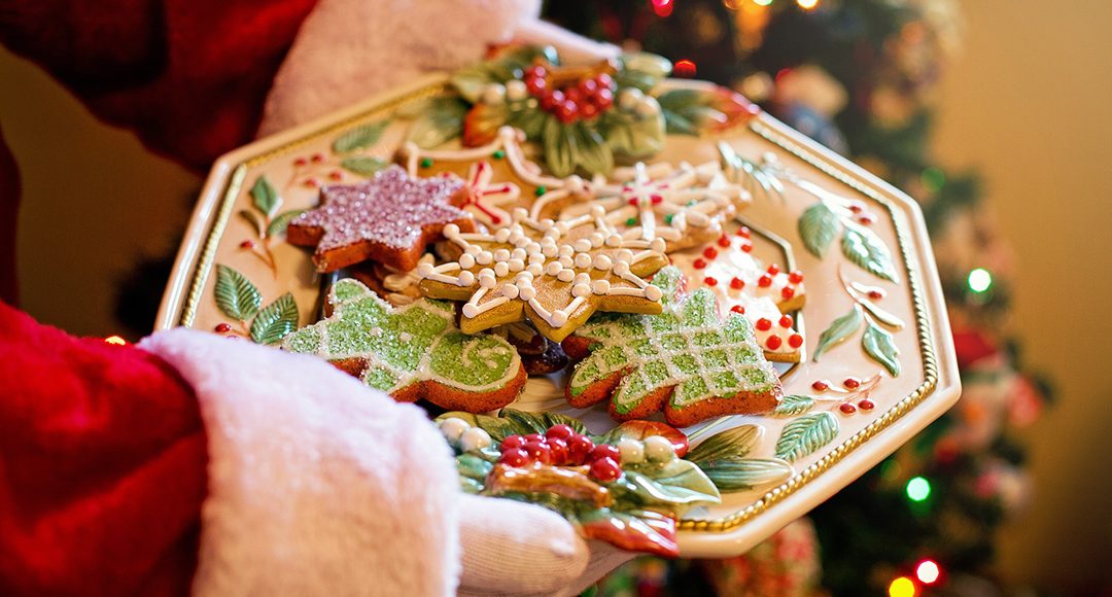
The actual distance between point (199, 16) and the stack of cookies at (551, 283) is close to 252 mm.
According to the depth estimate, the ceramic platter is 689 mm from the camera.
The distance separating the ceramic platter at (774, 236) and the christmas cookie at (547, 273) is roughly 126 mm.
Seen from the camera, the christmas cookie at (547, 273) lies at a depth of 624 mm.
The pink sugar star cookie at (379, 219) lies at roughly 655 mm from the camera.
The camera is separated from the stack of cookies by 619 mm.
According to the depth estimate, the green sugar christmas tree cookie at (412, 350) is 600 mm from the camera.
